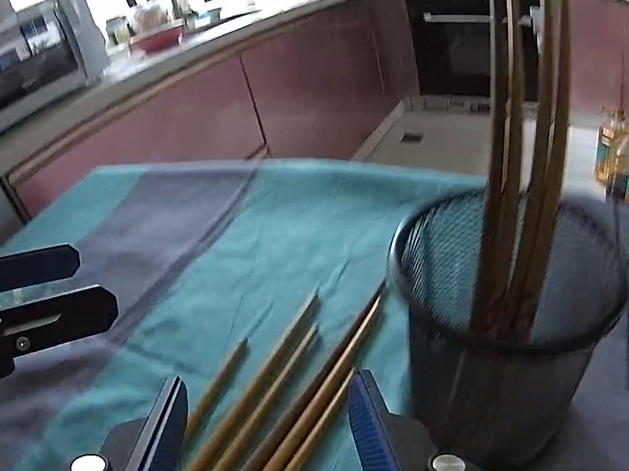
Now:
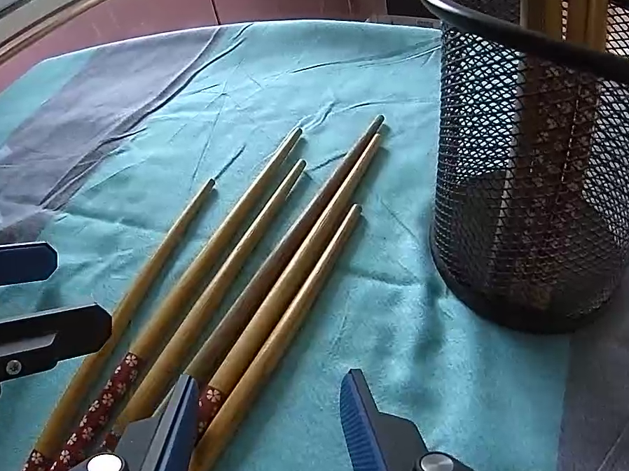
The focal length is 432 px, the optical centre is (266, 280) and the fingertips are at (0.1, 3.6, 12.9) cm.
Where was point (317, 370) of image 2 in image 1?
out of view
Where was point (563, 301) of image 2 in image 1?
[507, 447]
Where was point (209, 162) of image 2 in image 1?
[244, 318]
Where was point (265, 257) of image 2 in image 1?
[284, 409]
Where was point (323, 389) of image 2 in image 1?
out of view
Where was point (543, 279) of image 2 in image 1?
[492, 423]
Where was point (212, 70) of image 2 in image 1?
[249, 214]
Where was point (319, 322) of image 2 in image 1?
[318, 465]
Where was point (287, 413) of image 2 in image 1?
out of view
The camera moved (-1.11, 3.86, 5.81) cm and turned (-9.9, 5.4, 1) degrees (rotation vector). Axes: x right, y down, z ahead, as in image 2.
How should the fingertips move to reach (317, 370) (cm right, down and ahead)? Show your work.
Match in image 1: out of view, so can't triangulate
Estimated depth ≈ 13.4 cm
Right of the camera = (x - centre x) × depth / focal length = (317 - 266) × 13.4 / 432 = 1.6 cm
Down from the camera = (y - centre y) × depth / focal length = (370 - 280) × 13.4 / 432 = 2.8 cm
Offset = (right, down, depth) - fingertips = (1.6, 2.8, 13.4) - (0.1, 3.6, 12.9) = (1.5, -0.8, 0.5) cm
Would closing now pinch that exact spot? maybe
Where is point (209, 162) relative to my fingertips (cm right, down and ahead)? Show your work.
Match in image 1: (244, 318)
Lens distortion: small
Corrected for the turn = (244, 318) rotated by (9.9, -5.4, -1) degrees = (203, 244)
Disparity in y = 244 - 162 = 82 px
Pixels from centre = 244 - 280 = -36 px
Depth = (focal length × move down - pixels from centre × move ahead) / disparity = (432 × 3.86 - (-36) × 5.81) / 82 = (1667.52 - (-209.16)) / 82 = 1876.68 / 82 = 22.9 cm
Right of the camera ≈ -3.1 cm
Down from the camera ≈ -6.5 cm
Offset = (right, down, depth) - fingertips = (-3.1, -6.5, 22.9) - (0.1, 3.6, 12.9) = (-3.2, -10.1, 10.0) cm
Would closing now pinch that exact spot? no
